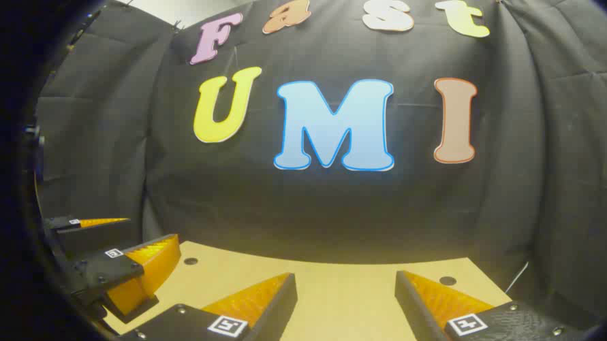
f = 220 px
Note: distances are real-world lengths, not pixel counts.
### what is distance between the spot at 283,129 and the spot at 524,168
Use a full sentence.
The spot at 283,129 and the spot at 524,168 are 851 millimetres apart.

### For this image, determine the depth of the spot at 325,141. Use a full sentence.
Measured from the camera, the spot at 325,141 is 652 millimetres away.

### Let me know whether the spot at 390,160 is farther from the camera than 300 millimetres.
Yes

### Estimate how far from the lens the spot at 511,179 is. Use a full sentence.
From the viewpoint of this photo, the spot at 511,179 is 483 millimetres away.

